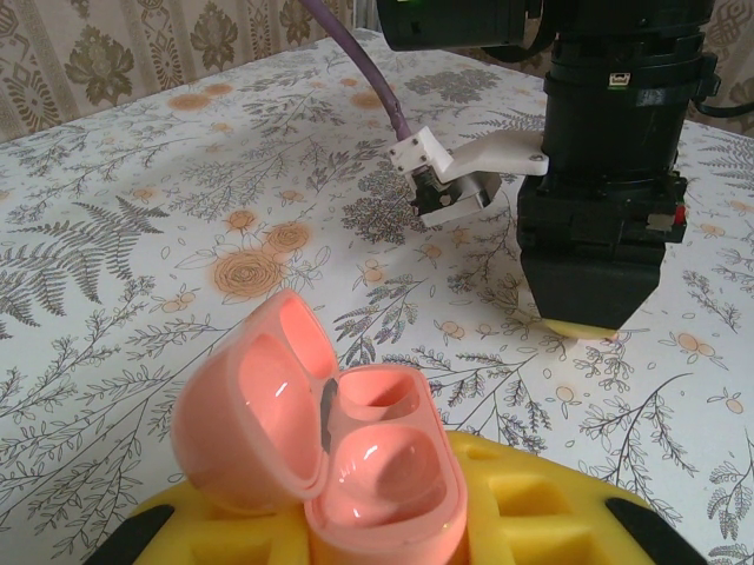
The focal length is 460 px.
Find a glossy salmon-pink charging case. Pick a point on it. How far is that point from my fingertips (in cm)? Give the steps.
Where the fingertips would meet: pixel (389, 451), depth ≈ 9.4 cm
Glossy salmon-pink charging case: pixel (276, 430), depth ≈ 6.9 cm
Ahead = object depth − fingertip depth = 6.9 − 9.4 = -2.5 cm
Right of the fingertips ≈ -1.8 cm
Down from the fingertips ≈ -1.2 cm
Distance = √(ahead² + right² + down²) = √((-2.5)² + (-1.8)² + (-1.2)²) = 3.3 cm
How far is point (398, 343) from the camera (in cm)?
25.3
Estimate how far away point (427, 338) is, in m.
0.256
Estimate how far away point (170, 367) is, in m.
0.231
